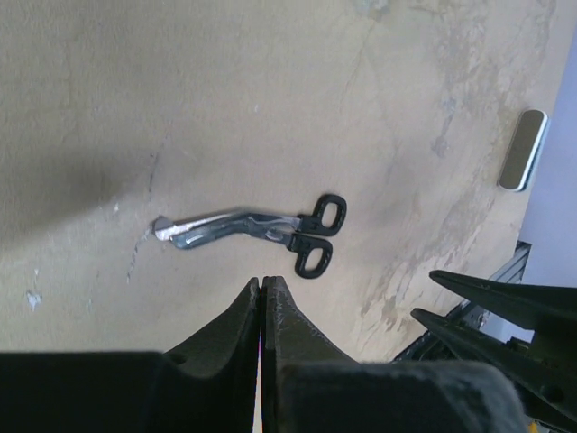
Input: Tell which is farther away: pixel (435, 171) or pixel (285, 200). Answer in JSON.
Output: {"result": "pixel (435, 171)"}
Input: Give me the range from the camera to pixel (272, 205). Answer in inches. Answer in JSON.
Output: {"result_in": 9.5}
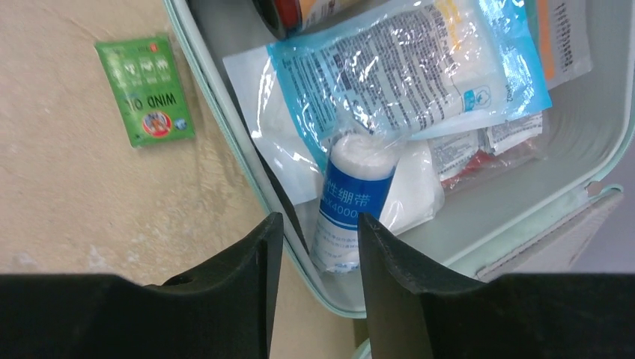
Input: Tell which is farther away: pixel (88, 219) or pixel (374, 246). Answer in JSON.
Output: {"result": "pixel (88, 219)"}
Input: Give me the range from the camera to pixel (532, 131). Answer in inches. Answer in JSON.
Output: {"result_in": 10.0}
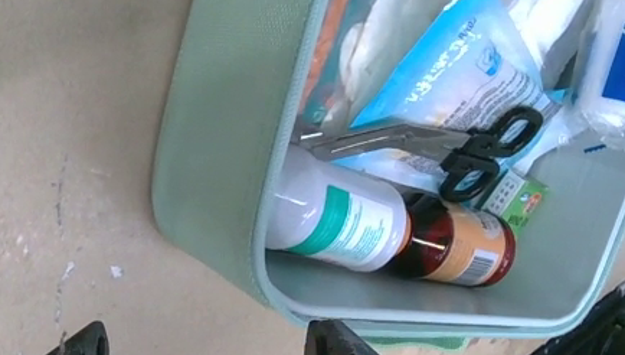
Input: Tell which is farther away: pixel (347, 171) or pixel (281, 117). Answer in JSON.
Output: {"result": "pixel (347, 171)"}
Input: Give me the range from the camera to pixel (354, 313). Answer in inches. Answer in JSON.
Output: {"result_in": 9.8}
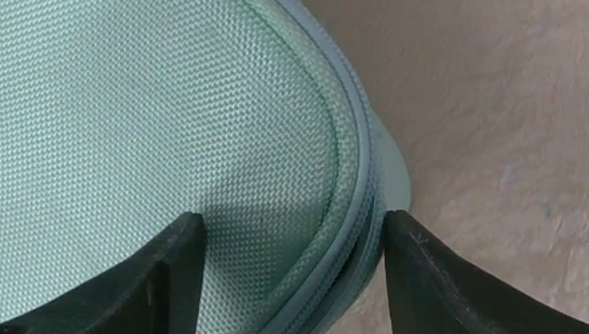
Input: Tell which is farther away: pixel (184, 323) or pixel (554, 326). Answer in JSON.
Output: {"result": "pixel (184, 323)"}
Input: Give me the range from the camera to pixel (227, 123). Answer in inches. Answer in JSON.
Output: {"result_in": 5.6}
